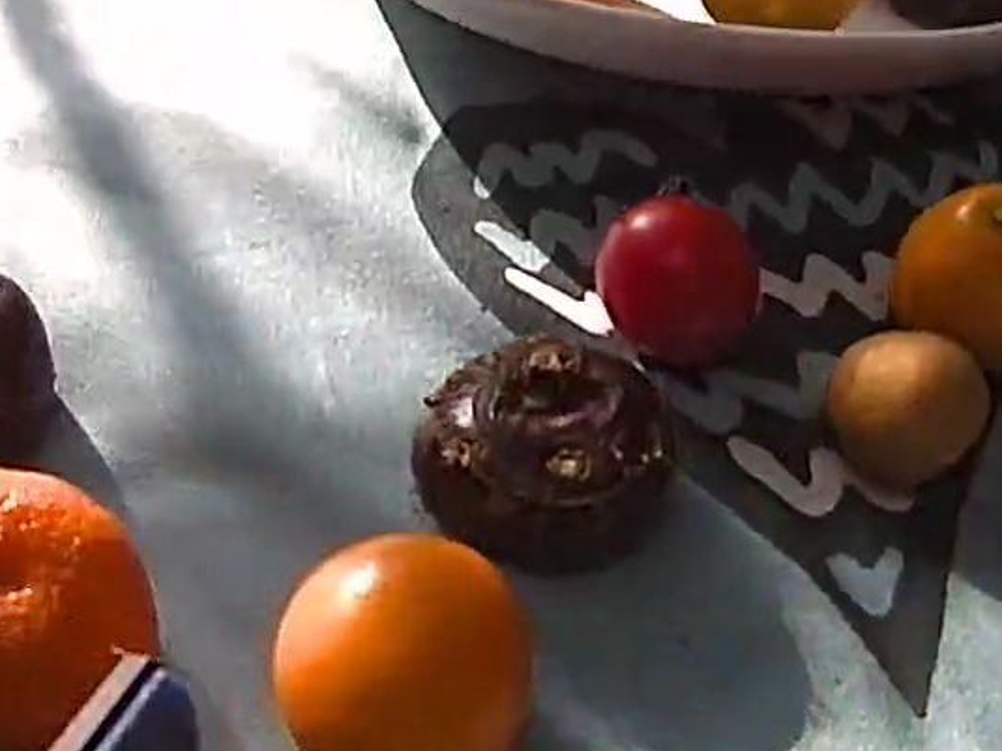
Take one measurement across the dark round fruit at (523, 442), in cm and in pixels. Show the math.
Physical size ≈ 4.1 cm
Opposite edges: (425, 400), (663, 501)
Size in pixels = sqrt((663 - 425)^2 + (501 - 400)^2) = 259 px
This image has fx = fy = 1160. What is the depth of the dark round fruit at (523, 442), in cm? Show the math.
Distance from the camera = focal length * physical size / size in pixels = 1160 * 4.1 / 259 = 18.4 cm
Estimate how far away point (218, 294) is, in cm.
21.7
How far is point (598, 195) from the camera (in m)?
0.249
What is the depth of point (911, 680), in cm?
17.4
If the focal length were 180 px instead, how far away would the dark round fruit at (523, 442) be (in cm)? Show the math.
Distance from the camera = focal length * physical size / size in pixels = 180 * 4.1 / 259 = 2.8 cm
